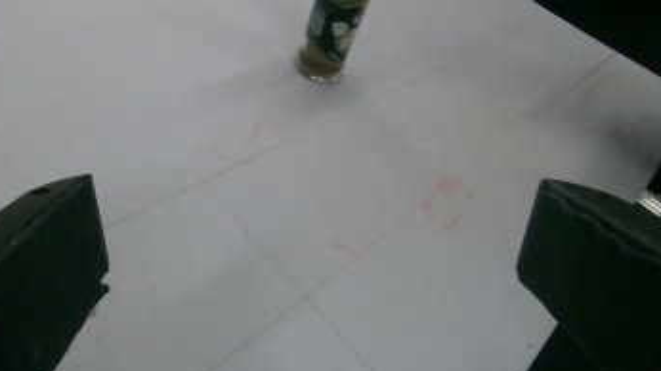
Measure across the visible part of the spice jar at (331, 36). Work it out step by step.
Actual size: about 3.2 cm
Opposite edges: (308, 29), (349, 43)
Size in pixels = sqrt((349 - 308)^2 + (43 - 29)^2) = 43 px
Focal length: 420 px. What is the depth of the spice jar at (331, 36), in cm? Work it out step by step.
Depth = focal length * actual size / size in pixels = 420 * 3.2 / 43 = 31.3 cm
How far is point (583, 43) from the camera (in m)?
0.507
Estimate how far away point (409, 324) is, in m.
0.228
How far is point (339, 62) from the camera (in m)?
0.322
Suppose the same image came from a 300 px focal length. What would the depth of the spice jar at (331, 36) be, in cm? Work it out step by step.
Depth = focal length * actual size / size in pixels = 300 * 3.2 / 43 = 22.3 cm
